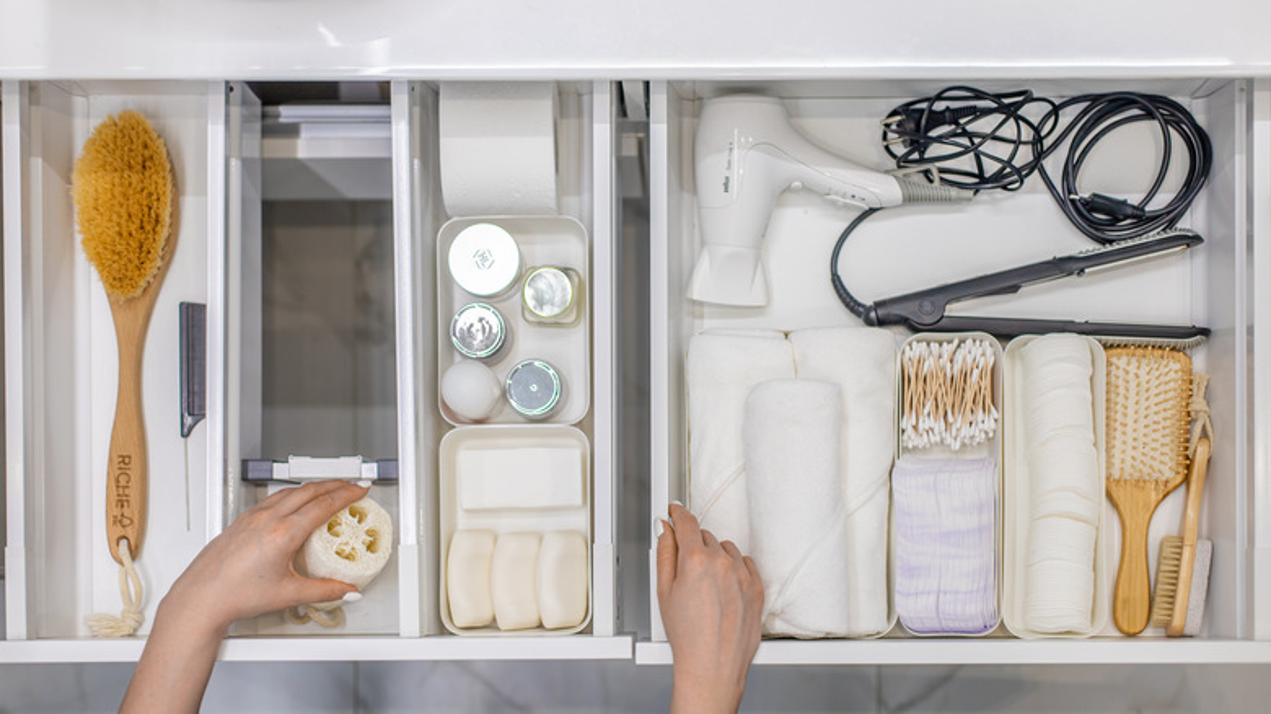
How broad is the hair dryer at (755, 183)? 0.155 metres
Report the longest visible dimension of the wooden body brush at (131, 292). 0.387 metres
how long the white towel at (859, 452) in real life 0.218 metres
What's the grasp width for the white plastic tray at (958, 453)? 0.074 metres
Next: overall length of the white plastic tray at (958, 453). 0.221 metres
